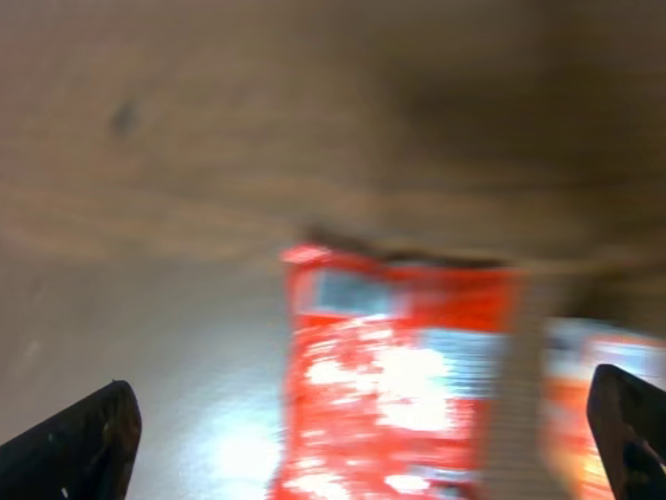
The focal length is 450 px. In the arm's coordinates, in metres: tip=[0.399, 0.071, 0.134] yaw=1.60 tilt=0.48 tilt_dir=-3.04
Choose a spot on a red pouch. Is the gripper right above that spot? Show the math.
Red pouch: pixel (401, 342)
Spot straight below the gripper: (363, 336)
Error right in the image ≈ 0.017 m
Error up in the image ≈ -0.002 m
Image right, in the arm's axes = (cos(yaw), sin(yaw)) = (cos(1.60), sin(1.60)) = (-0.029, 1.000)
Image up, in the arm's axes = (-sin(yaw), cos(yaw)) = (-1.000, -0.029)
Move = error right × image right + error up × image up = 0.017 × (-0.029, 1.000) + (-0.002) × (-1.000, -0.029) = (0.002, 0.017) m
Goal = tip + move = (0.399, 0.071) + (0.002, 0.017) = (0.401, 0.088) m
Length of the move = √(0.002² + 0.017²) = 0.017 m
Lined up (within 0.02 m)? 0.017 < 0.02, so yes
